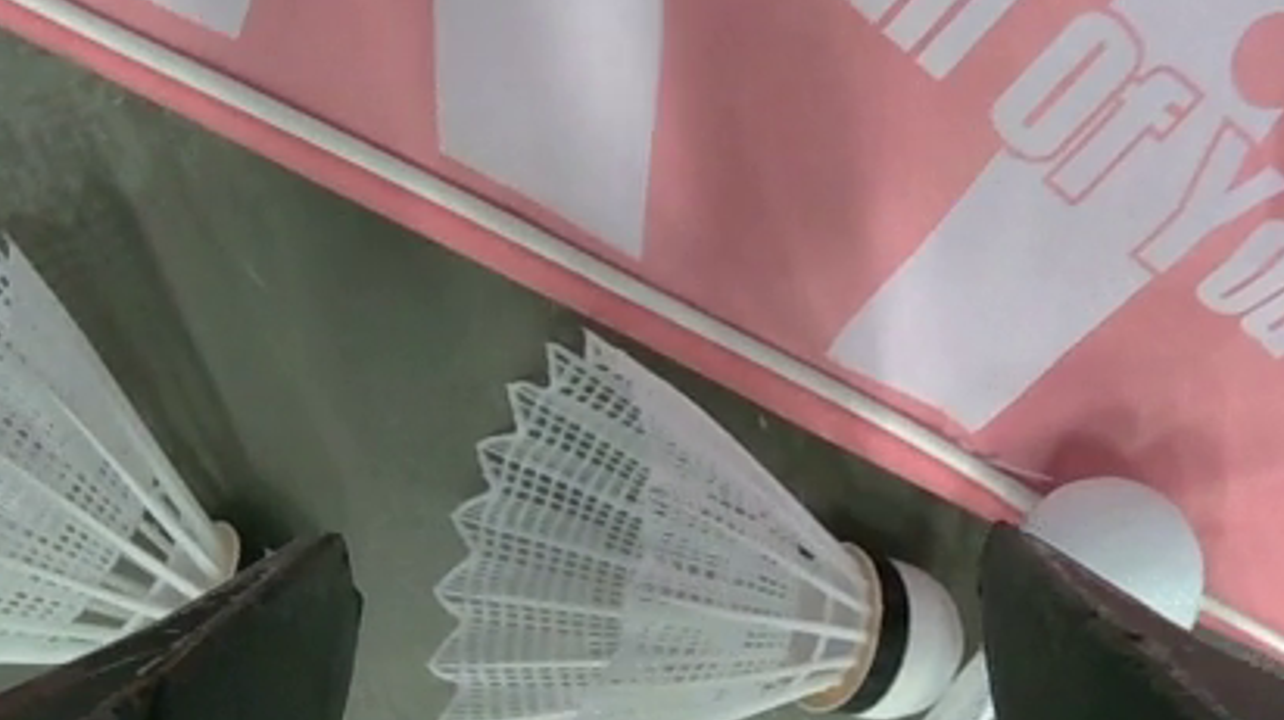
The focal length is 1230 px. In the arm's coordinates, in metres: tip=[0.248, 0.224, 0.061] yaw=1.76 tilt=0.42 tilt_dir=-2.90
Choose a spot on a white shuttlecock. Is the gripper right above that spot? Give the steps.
White shuttlecock: at (643, 596)
Where the gripper would land: (674, 500)
Error right in the picture ≈ -0.004 m
Error up in the picture ≈ -0.009 m
Picture right, in the arm's axes = (cos(yaw), sin(yaw)) = (cos(1.76), sin(1.76)) = (-0.188, 0.982)
Picture up, in the arm's axes = (-sin(yaw), cos(yaw)) = (-0.982, -0.188)
Move = error right * picture right + error up * picture up = -0.004 * (-0.188, 0.982) + (-0.009) * (-0.982, -0.188) = (0.010, -0.002) m
Goal = tip + move = (0.248, 0.224) + (0.010, -0.002) = (0.258, 0.222) m
Distance to move = sqrt(0.010^2 + (-0.002)^2) = 0.010 m
Lined up (within 0.02 m)? 0.010 < 0.02, so yes
